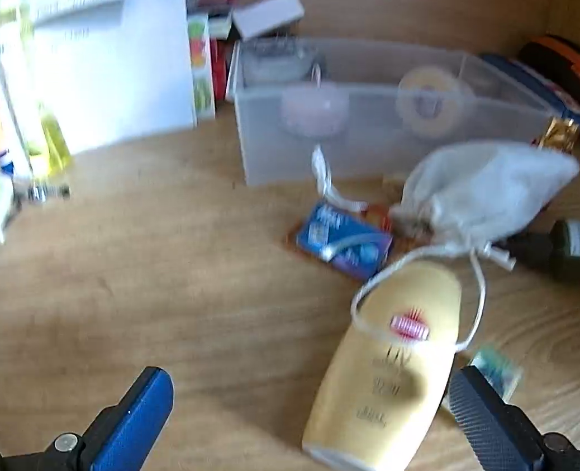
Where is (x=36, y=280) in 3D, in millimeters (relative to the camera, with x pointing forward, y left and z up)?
(183, 171, -24)

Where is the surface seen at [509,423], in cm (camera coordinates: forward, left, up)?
(6.3, -5.4, -4.5)

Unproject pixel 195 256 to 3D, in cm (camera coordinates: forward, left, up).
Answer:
(19.5, 5.5, -1.2)

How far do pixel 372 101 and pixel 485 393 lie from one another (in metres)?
0.18

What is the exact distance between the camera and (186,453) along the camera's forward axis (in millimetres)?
115

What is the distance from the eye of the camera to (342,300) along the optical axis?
0.563 feet

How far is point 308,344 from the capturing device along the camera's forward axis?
0.505ft

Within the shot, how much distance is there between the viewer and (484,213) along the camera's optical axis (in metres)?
0.15

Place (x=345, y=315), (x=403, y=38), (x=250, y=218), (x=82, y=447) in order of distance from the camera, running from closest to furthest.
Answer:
(x=82, y=447) < (x=345, y=315) < (x=250, y=218) < (x=403, y=38)

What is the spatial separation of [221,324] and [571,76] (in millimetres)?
519

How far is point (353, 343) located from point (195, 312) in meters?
0.08

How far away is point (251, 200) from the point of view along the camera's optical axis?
9.16 inches

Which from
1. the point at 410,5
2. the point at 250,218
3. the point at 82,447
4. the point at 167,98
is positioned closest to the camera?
the point at 82,447

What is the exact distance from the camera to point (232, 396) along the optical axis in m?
0.14

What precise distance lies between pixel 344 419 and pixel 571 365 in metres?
0.14

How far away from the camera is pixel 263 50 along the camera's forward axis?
310mm

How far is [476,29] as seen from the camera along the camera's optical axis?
0.41 meters

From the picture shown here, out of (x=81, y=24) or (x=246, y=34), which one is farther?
(x=246, y=34)

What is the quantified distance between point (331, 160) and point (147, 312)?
154 mm

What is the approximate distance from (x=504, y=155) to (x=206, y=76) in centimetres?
27.0

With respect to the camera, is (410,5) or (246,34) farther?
(410,5)

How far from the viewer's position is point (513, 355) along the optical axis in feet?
0.47
